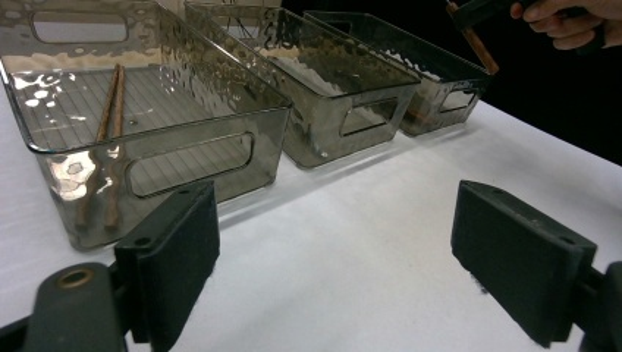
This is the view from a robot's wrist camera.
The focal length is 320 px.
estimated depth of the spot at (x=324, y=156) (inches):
12
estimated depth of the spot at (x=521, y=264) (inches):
3
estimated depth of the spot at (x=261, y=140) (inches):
9
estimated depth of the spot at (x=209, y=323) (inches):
7
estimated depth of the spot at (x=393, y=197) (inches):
12
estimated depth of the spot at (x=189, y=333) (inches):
7
